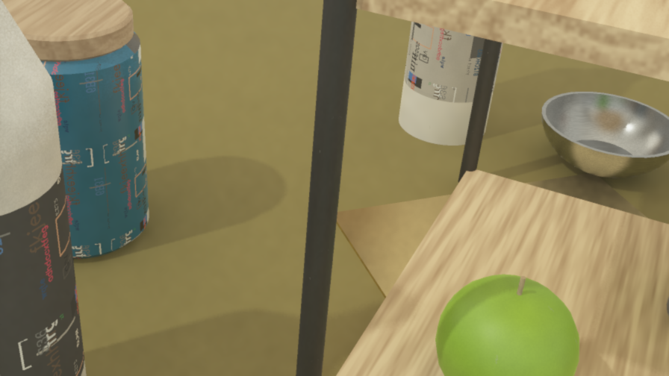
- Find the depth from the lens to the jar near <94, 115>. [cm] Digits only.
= 47.6
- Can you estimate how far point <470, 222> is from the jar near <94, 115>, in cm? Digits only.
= 25.9
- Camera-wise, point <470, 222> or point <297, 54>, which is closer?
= point <470, 222>
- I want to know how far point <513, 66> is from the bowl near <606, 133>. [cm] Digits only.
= 16.4
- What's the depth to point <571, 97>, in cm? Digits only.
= 70.9
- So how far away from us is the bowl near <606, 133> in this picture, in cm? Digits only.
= 71.2
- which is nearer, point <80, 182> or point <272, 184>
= point <80, 182>
